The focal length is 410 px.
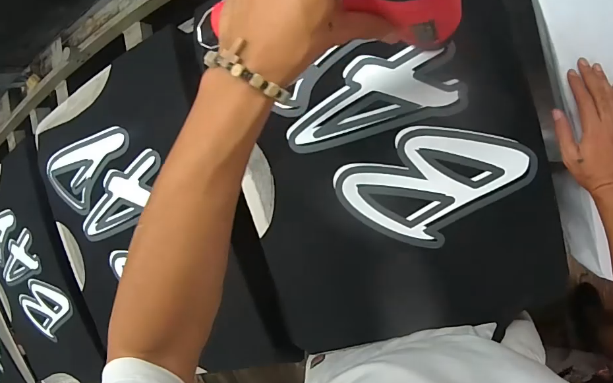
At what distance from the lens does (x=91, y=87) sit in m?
0.63

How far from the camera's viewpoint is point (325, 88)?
0.52 metres

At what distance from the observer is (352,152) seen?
53.0 centimetres

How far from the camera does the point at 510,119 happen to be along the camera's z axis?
45.6cm

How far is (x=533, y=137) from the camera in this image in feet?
1.48

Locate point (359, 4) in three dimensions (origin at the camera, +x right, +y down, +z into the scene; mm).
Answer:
(33, -145, 289)

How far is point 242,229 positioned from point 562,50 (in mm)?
503

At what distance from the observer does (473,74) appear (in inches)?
18.26

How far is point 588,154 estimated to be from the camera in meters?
0.39

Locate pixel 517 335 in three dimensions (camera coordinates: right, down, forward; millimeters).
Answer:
(291, 202, 488)

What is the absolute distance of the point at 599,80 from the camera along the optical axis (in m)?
0.39

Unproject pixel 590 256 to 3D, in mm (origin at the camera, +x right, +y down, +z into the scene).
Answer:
(398, 86, 466)

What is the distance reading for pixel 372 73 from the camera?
1.647 ft
